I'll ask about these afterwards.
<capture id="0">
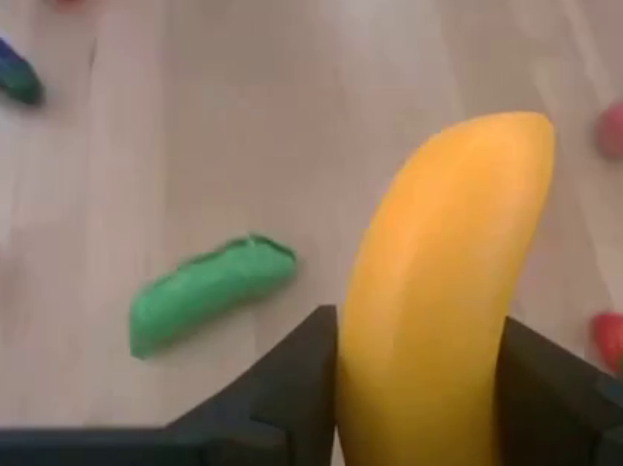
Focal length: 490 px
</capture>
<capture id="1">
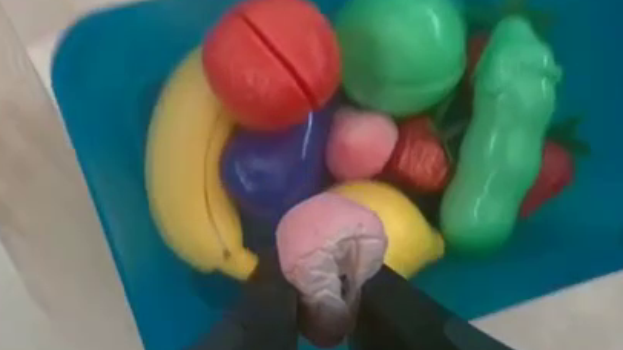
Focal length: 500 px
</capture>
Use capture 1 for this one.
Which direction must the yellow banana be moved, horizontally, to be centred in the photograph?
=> right
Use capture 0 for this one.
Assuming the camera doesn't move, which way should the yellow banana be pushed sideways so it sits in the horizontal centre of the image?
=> left
